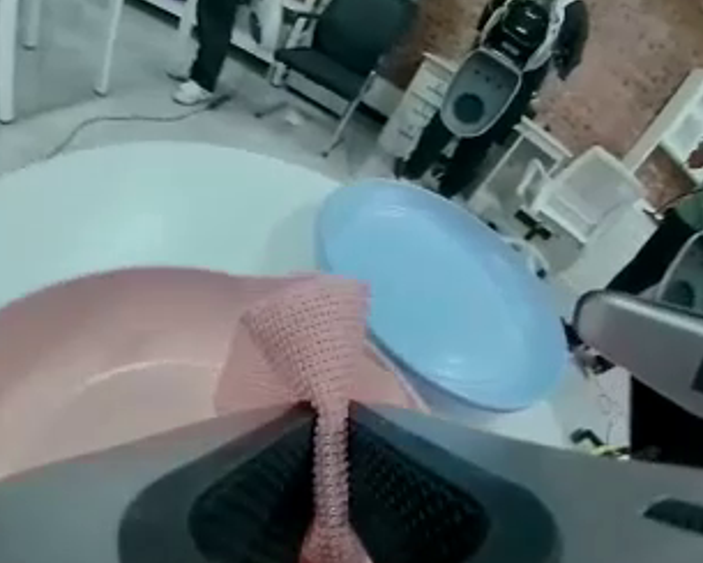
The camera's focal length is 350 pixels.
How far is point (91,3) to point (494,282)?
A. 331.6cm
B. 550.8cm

A

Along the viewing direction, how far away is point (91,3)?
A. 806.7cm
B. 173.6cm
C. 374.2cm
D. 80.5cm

B

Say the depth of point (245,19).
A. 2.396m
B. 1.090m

A

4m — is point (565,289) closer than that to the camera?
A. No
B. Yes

B

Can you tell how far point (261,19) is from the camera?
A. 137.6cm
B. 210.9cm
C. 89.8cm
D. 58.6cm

A

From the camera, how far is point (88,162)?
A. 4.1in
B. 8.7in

B

